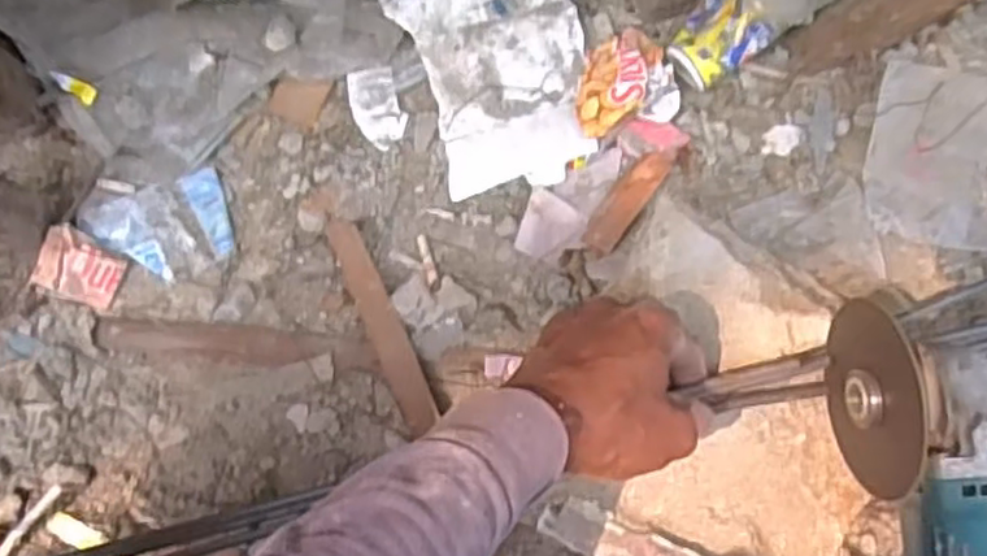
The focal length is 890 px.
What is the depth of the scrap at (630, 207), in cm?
62.5
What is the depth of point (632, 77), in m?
0.609
